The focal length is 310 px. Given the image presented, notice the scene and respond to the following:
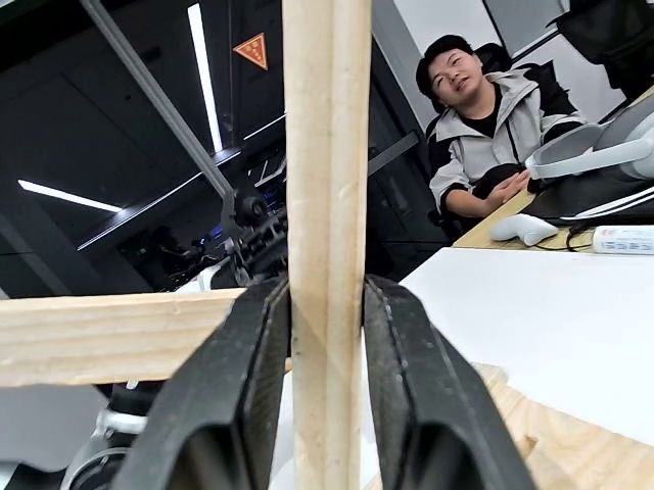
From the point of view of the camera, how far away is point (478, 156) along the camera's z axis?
1.085 m

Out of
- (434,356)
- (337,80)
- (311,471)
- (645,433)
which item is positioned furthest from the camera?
(645,433)

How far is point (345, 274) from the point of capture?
0.298 ft

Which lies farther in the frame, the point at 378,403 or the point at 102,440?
the point at 102,440

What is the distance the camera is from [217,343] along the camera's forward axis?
0.208 feet

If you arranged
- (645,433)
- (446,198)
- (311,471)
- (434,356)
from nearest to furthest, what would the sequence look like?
(434,356), (311,471), (645,433), (446,198)

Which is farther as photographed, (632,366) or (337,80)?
(632,366)

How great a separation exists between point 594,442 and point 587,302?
0.199 m

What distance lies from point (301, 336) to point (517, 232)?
58.6 centimetres

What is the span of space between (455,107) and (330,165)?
1.214 metres

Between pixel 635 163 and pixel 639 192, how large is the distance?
46mm

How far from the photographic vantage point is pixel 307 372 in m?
0.096

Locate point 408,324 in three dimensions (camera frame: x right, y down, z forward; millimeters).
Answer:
(18, 13, 68)

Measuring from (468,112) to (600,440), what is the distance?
1106 mm

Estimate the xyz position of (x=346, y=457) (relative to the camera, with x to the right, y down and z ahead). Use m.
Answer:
(0.007, 0.064, 0.103)

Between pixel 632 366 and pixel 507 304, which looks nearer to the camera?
pixel 632 366

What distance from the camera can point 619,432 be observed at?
0.784 feet

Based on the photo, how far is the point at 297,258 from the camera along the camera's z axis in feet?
0.296

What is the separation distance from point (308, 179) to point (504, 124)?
1225mm

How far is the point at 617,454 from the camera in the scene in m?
0.207

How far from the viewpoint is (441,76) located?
1.038 m

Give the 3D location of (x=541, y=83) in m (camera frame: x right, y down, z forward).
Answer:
(0.702, -0.590, 1.014)

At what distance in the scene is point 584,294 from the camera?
1.240ft
